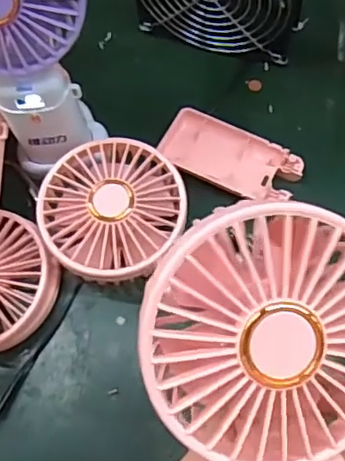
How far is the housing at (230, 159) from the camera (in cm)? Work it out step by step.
Opposite edges: (171, 124), (299, 180)
Physical size ≈ 9.7 cm
Size in the image = √((299 − 171)² + (180 − 124)²) = 140 px
Focal length ≈ 570 px
Depth = focal length × physical size ÷ size in the image = 570 × 9.7 ÷ 140 = 39.5 cm
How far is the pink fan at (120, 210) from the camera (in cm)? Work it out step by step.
Opposite edges: (35, 210), (187, 210)
Physical size ≈ 9.4 cm
Size in the image = 187 − 35 = 152 px
Depth = focal length × physical size ÷ size in the image = 570 × 9.4 ÷ 152 = 35.2 cm
